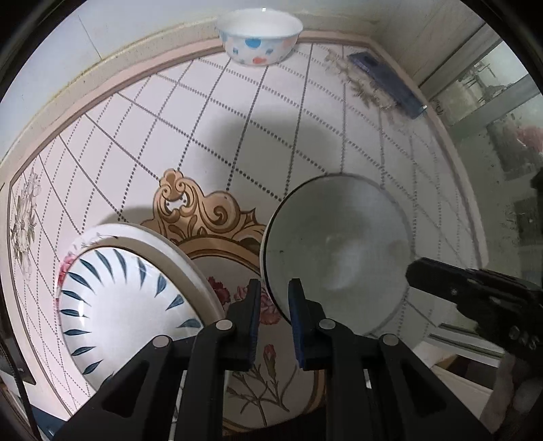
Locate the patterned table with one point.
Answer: <237, 135>
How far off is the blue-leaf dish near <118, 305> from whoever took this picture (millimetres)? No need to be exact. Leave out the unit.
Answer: 157
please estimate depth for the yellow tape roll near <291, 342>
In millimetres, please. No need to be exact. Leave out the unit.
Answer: no yellow tape roll in view
